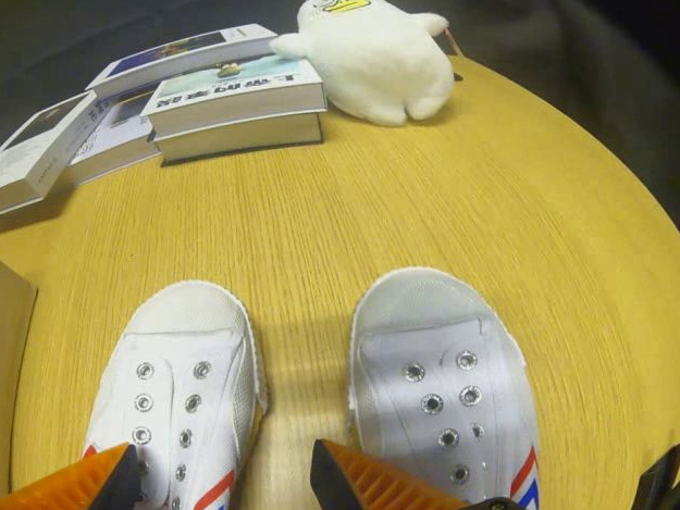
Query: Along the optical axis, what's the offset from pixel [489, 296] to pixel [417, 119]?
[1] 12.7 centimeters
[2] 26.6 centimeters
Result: 1
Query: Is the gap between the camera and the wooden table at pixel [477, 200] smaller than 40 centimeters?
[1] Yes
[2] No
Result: 1
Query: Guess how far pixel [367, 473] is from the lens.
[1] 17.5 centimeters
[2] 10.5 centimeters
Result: 2
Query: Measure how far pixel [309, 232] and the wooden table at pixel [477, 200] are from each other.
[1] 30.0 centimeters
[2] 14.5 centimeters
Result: 2
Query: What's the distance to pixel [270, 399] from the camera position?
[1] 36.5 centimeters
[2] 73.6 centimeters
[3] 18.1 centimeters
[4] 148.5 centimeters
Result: 3
